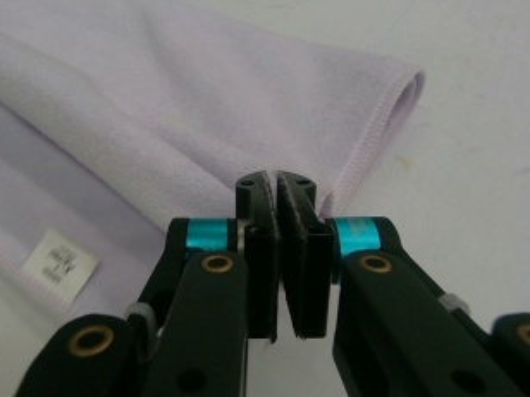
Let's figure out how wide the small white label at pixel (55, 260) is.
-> 2.1 cm
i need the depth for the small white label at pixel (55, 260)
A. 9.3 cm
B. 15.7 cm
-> B.
